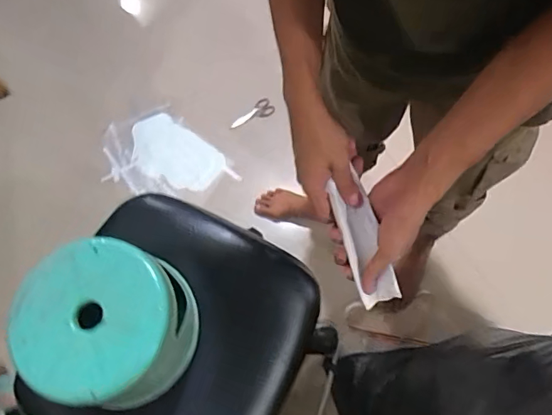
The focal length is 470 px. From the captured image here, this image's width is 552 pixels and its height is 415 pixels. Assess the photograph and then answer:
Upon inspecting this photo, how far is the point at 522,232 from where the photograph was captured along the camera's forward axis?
56.71 inches

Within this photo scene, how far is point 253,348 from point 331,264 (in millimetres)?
495

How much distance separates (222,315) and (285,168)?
0.649 meters

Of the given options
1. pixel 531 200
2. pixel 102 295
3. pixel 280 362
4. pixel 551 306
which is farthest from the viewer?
pixel 531 200

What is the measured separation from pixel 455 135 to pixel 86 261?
1.748ft

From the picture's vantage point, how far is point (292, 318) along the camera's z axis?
877 millimetres

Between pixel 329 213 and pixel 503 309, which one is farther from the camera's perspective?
pixel 503 309

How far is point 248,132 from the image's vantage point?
4.960ft

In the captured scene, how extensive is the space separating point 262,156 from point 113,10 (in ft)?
3.103

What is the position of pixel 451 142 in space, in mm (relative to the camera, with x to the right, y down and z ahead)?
(174, -65, 466)

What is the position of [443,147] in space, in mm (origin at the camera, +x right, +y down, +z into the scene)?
(168, -60, 470)

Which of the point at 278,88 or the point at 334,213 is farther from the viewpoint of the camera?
the point at 278,88

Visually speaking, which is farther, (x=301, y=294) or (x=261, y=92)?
(x=261, y=92)

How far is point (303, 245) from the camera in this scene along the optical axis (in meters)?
1.336

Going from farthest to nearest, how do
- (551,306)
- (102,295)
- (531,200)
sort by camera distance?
(531,200)
(551,306)
(102,295)

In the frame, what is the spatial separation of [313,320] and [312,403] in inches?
17.73

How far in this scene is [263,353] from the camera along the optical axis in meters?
0.865

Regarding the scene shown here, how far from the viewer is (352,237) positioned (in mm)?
542

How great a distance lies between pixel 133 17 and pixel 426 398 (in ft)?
5.356

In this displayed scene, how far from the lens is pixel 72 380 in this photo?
0.638 meters

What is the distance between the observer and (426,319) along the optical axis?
4.034ft

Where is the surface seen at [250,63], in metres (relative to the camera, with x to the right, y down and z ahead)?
(-0.085, -0.482, 1.568)

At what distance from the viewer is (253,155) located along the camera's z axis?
58.02 inches
